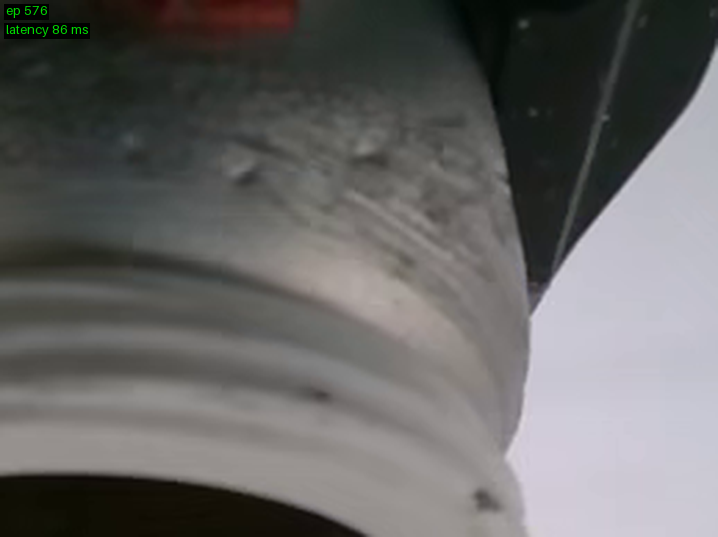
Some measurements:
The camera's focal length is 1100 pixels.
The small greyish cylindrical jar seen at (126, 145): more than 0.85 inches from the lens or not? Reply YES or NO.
YES

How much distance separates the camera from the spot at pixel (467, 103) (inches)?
2.5 inches

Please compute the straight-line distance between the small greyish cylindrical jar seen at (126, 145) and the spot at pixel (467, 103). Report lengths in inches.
0.8 inches

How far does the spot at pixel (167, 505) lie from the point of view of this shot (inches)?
2.7 inches

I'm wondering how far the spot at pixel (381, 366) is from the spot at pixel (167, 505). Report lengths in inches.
0.9 inches

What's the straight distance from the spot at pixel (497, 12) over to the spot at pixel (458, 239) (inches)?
0.6 inches

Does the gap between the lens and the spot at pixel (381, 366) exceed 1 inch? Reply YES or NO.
YES

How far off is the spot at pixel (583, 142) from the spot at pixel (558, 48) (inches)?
0.3 inches

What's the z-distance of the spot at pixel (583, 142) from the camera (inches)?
2.7 inches

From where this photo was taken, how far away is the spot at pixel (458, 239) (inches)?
2.3 inches

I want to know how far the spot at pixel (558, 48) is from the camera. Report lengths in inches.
2.5 inches

